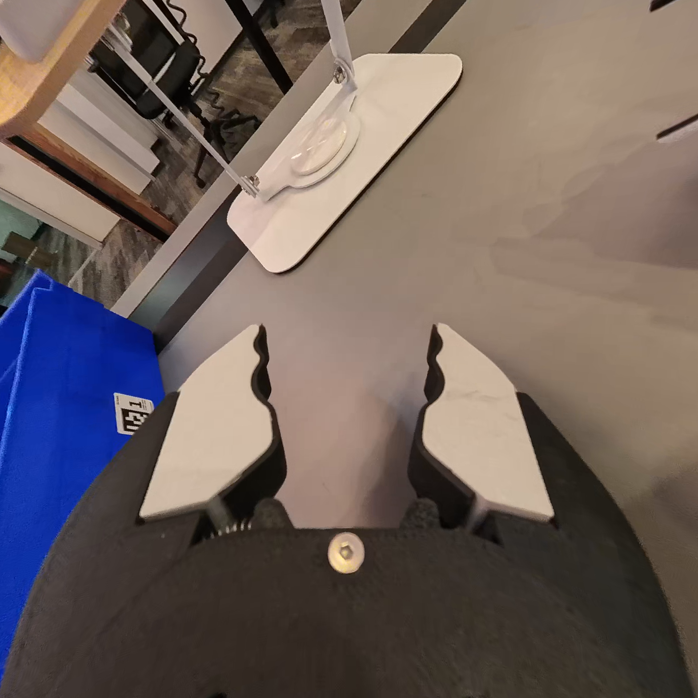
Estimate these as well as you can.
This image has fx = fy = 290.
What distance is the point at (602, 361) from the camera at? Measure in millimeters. About 123 millimeters.
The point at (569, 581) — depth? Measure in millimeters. Somewhere near 49 millimeters.
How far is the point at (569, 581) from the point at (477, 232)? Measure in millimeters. ~169 millimeters
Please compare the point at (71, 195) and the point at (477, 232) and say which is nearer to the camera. Looks like the point at (477, 232).
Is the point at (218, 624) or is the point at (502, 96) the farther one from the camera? I'd go with the point at (502, 96).
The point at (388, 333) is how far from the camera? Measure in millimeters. Roughly 180 millimeters.
